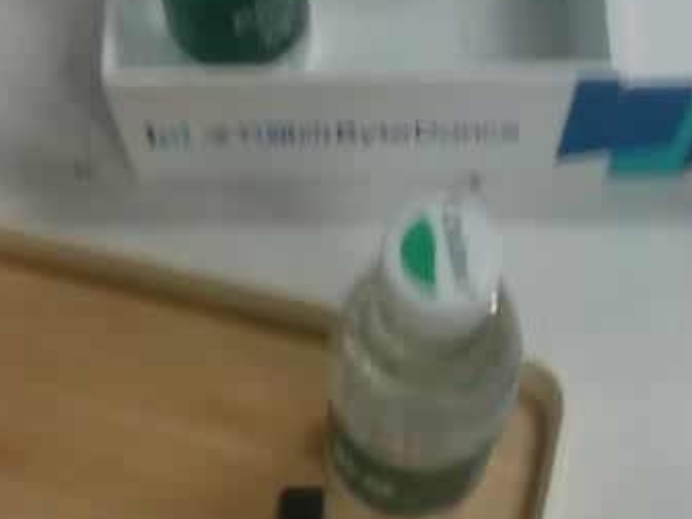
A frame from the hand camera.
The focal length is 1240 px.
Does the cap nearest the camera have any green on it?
Yes, there is a green patch on the white cap.

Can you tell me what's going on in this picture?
A clear bottle with a white and green cap stands at the corner of a light brown tray, with a white box holding something dark green behind it on a pale surface.

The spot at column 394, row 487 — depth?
Approximately 420 millimetres.

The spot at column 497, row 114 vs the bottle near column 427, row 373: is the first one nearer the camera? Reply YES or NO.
NO.

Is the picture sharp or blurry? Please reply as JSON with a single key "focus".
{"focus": "blurry"}

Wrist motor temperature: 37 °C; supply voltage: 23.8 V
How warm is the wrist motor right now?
The wrist motor is at 37 °C.

